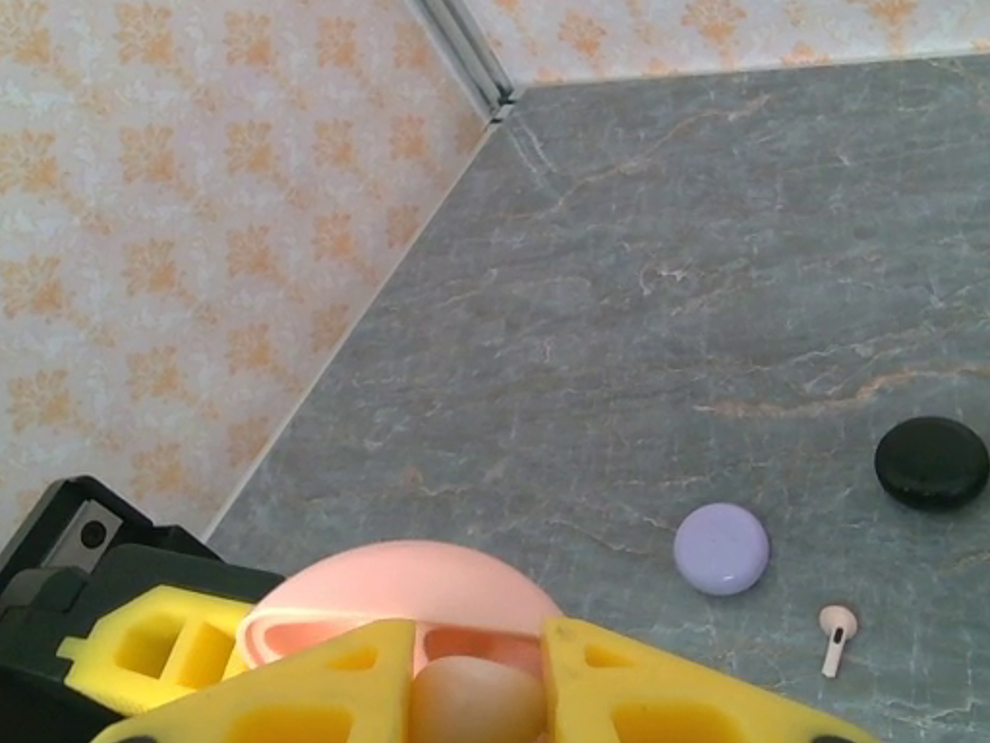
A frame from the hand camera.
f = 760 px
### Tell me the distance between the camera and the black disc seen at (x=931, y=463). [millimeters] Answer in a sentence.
From the viewpoint of this photo, the black disc seen at (x=931, y=463) is 364 mm away.

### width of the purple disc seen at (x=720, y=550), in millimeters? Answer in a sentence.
The breadth of the purple disc seen at (x=720, y=550) is about 48 mm.

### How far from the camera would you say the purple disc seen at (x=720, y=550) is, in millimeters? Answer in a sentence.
The distance between the lens and the purple disc seen at (x=720, y=550) is 393 mm.

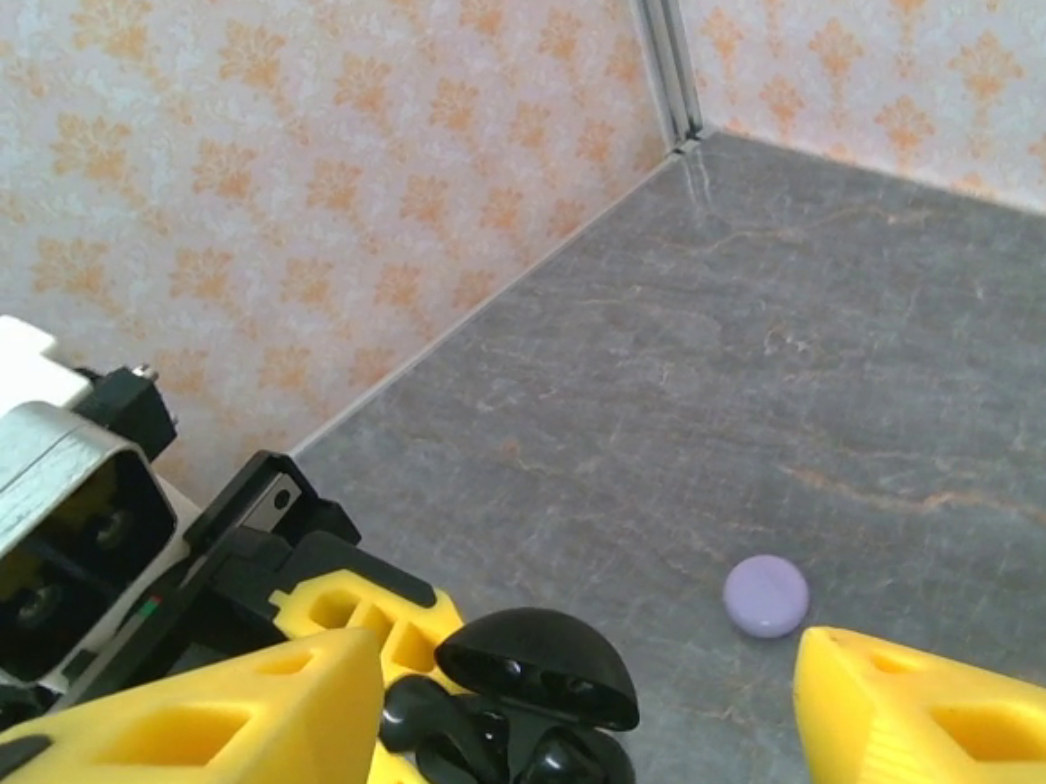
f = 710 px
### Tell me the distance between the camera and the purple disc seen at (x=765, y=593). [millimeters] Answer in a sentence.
From the viewpoint of this photo, the purple disc seen at (x=765, y=593) is 413 mm away.

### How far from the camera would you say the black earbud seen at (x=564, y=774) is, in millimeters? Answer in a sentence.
The distance between the lens and the black earbud seen at (x=564, y=774) is 143 mm.

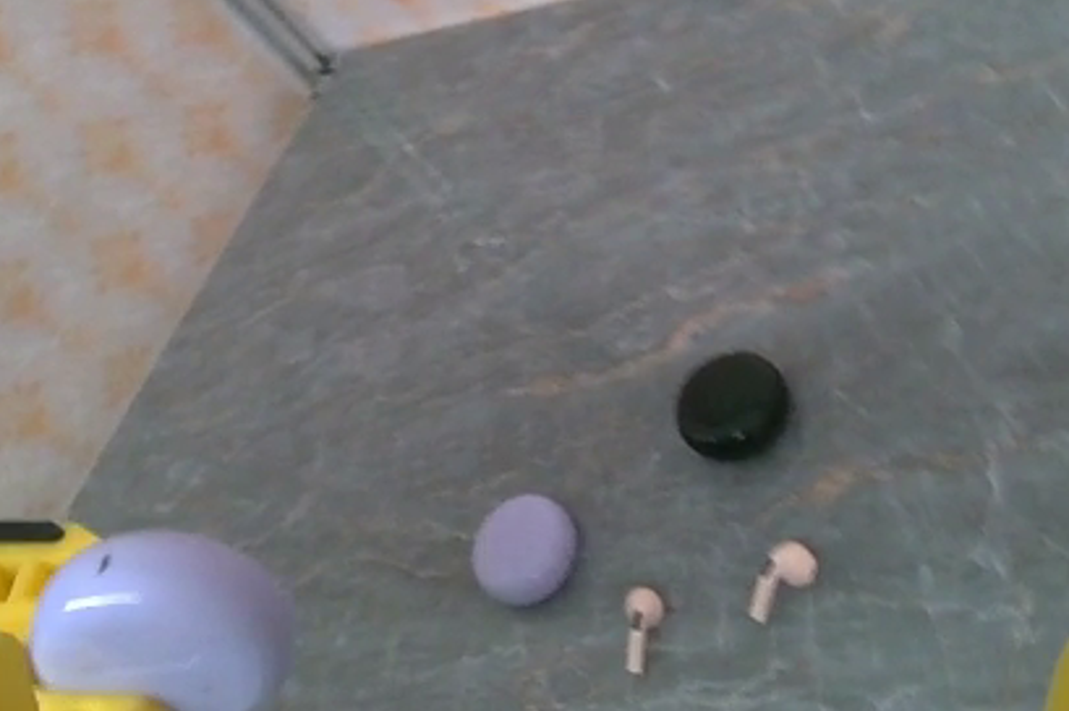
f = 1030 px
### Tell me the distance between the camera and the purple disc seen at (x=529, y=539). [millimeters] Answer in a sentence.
From the viewpoint of this photo, the purple disc seen at (x=529, y=539) is 444 mm away.

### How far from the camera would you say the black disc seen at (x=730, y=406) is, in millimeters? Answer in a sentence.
The distance between the lens and the black disc seen at (x=730, y=406) is 426 mm.

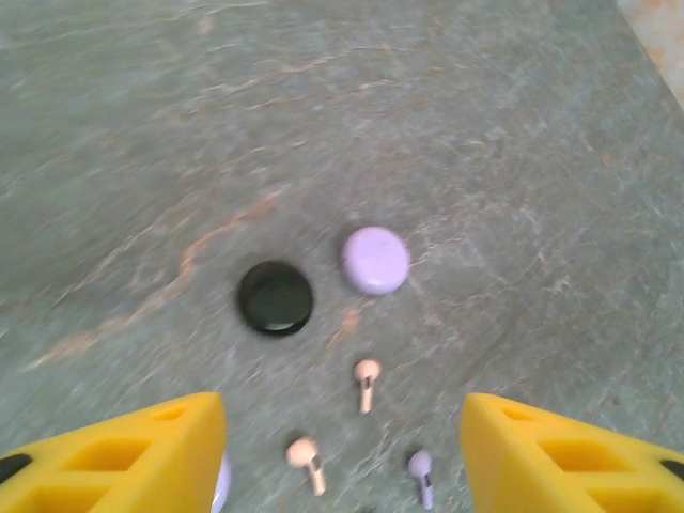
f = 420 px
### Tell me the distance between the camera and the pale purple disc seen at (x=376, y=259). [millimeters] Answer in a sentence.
From the viewpoint of this photo, the pale purple disc seen at (x=376, y=259) is 290 mm away.

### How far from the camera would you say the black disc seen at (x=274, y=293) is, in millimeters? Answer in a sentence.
The distance between the lens and the black disc seen at (x=274, y=293) is 258 mm.

